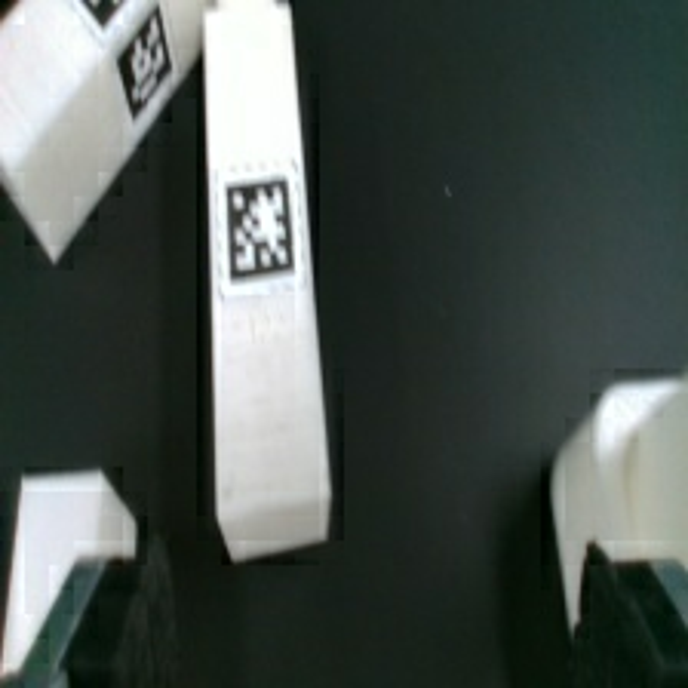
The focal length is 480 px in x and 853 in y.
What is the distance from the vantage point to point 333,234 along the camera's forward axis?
0.188 m

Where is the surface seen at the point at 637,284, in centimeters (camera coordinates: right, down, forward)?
(11.4, -1.2, 19.3)

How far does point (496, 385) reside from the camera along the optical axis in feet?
0.583

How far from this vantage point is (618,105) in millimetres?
215

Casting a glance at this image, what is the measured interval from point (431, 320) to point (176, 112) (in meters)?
0.112

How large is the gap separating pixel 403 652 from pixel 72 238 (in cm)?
14.3

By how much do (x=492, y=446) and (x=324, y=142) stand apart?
9.4cm

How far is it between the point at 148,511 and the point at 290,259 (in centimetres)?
6.5

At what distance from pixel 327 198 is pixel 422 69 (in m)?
0.057

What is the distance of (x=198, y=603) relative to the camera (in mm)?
152

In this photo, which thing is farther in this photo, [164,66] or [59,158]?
[164,66]

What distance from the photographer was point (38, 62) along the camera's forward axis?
160 millimetres

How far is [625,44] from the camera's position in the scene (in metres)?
0.225

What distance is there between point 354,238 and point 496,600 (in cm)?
8.9

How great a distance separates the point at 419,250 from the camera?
0.189 metres

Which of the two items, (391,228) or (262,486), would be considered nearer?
(262,486)

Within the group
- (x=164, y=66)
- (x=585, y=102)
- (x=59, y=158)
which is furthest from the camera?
(x=585, y=102)

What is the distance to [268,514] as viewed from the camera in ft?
0.438

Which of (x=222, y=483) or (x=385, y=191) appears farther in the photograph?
(x=385, y=191)

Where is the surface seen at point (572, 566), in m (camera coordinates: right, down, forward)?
(0.071, 0.041, 0.155)

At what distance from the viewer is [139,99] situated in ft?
0.605

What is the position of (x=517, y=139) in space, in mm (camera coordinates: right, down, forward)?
(71, -47, 206)

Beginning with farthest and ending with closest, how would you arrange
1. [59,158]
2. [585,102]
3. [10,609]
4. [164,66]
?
[585,102] → [164,66] → [59,158] → [10,609]
